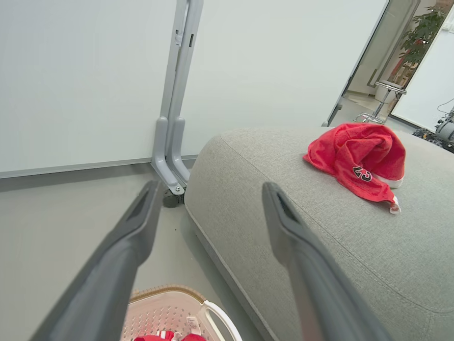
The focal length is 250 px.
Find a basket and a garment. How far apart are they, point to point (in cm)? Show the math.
Basket: pixel (160, 308), depth ≈ 43.6 cm
Garment: pixel (357, 152), depth ≈ 42.3 cm
Offset across the image ≈ 43.6 cm
Depth offset = 43.6 − 42.3 = 1.3 cm
Straight-line distance = √(offset across the image² + depth offset²) = √(43.6² + 1.3²) = 43.6 cm
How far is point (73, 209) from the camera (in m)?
0.712
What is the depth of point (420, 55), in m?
3.248
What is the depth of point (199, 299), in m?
0.421
